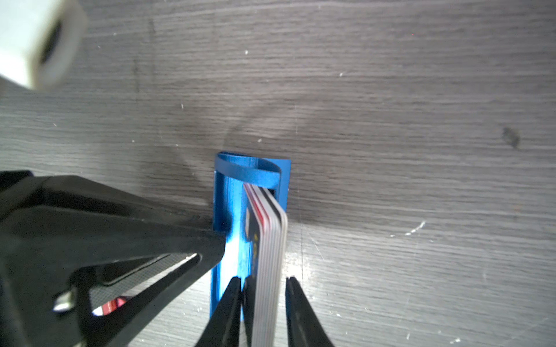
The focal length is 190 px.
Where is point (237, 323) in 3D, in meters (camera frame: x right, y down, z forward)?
(-0.014, 0.060, 0.085)

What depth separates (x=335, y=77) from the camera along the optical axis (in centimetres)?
10.6

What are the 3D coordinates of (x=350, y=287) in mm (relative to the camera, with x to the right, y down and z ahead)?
(52, 67, 125)

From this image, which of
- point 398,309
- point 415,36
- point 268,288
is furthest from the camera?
point 398,309

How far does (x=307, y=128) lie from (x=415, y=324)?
5.16 inches

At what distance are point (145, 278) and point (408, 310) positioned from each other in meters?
0.157

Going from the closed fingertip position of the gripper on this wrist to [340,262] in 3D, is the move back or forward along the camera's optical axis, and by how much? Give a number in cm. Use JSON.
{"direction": "forward", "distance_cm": 2.8}

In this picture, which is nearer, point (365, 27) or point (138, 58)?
point (365, 27)

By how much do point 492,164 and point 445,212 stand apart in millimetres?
31

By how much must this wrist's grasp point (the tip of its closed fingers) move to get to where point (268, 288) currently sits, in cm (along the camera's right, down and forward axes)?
(-0.1, -1.2, -2.5)

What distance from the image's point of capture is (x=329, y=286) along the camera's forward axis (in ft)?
0.418

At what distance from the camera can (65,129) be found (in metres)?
0.148

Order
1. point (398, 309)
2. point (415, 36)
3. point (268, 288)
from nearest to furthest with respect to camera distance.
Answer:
point (268, 288), point (415, 36), point (398, 309)

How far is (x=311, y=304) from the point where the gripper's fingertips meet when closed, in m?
0.056

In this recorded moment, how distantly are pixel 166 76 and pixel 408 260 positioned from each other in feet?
0.601

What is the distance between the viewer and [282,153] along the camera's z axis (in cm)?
11.9

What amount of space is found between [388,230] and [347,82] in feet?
0.271

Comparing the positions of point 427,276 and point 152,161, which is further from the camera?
point 152,161

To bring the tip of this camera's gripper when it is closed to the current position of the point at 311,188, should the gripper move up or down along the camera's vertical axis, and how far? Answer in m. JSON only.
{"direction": "up", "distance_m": 0.043}

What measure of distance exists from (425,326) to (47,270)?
0.185m

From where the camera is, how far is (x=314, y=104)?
0.111 metres

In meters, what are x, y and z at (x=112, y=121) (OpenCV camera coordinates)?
(-0.112, -0.036, 0.139)

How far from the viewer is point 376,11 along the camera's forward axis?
9.8cm

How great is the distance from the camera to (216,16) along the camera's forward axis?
11.3 cm

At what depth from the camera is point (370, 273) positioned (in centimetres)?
12.0

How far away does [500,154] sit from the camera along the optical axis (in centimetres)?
9.8

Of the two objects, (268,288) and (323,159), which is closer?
(268,288)
